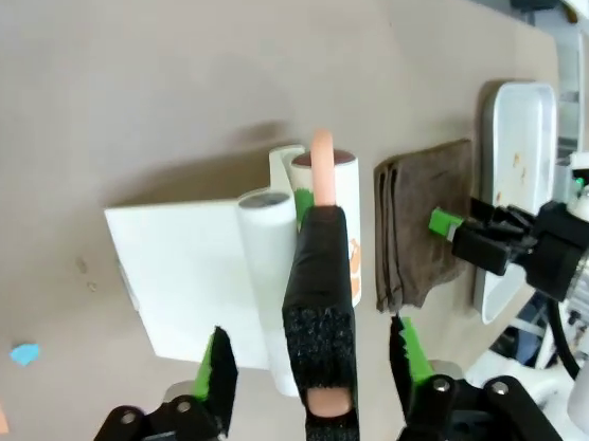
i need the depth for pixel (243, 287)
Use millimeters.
189 mm.

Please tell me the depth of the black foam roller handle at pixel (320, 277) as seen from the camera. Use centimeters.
11.6 cm.

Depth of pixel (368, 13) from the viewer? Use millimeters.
288 mm.

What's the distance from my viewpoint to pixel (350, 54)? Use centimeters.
28.6 cm.

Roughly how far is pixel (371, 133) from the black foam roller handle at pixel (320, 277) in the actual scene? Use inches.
9.1 in.

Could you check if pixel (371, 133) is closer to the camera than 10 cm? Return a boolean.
False

